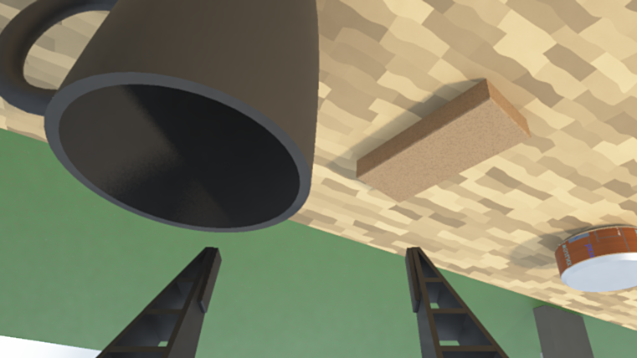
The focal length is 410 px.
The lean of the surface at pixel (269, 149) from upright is 2 deg.
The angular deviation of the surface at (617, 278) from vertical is 90 deg.
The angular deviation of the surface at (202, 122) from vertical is 3 deg.
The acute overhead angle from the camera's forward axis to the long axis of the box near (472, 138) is 36 deg.
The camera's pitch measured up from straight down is 54 deg.
